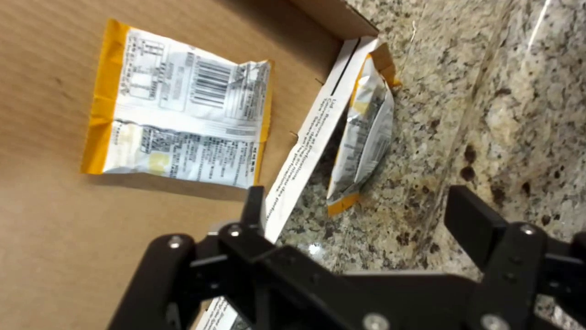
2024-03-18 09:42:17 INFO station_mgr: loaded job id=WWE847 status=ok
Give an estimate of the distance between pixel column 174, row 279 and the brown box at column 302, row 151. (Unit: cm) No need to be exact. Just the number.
16
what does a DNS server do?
It translates domain names into IP addresses.
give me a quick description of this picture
A wrist-camera view of black gripper fingers above a speckled stone surface, with one white and orange packet on brown cardboard and another on the stone beside it.
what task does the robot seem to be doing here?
Probably moving small packets into or out of a box
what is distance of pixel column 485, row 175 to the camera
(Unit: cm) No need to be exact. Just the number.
19
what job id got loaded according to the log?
WWE847
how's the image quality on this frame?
Slightly soft, but well lit
